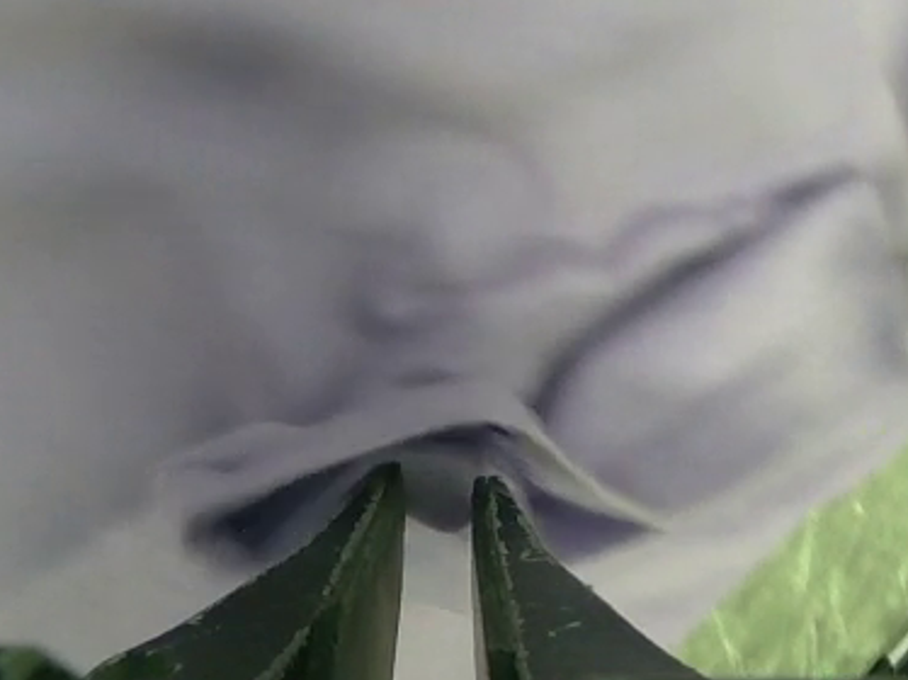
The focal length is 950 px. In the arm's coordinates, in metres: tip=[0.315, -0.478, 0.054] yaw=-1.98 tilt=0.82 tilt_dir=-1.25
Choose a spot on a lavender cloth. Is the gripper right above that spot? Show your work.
Lavender cloth: at (566, 144)
Going straight down, the gripper lands at: (366, 449)
Offset right in the picture ~ 0.046 m
Offset up in the picture ~ 0.048 m
Picture right, in the arm's axes = (cos(yaw), sin(yaw)) = (cos(-1.98), sin(-1.98)) = (-0.398, -0.917)
Picture up, in the arm's axes = (-sin(yaw), cos(yaw)) = (0.917, -0.398)
Move = offset right * picture right + offset up * picture up = 0.046 * (-0.398, -0.917) + 0.048 * (0.917, -0.398) = (0.026, -0.061) m
New position = tip + move = (0.315, -0.478) + (0.026, -0.061) = (0.341, -0.539) m
Distance to move = sqrt(0.026**2 + (-0.061)**2) = 0.066 m
Lined up (within 0.02 m)? 0.066 >= 0.02, so no
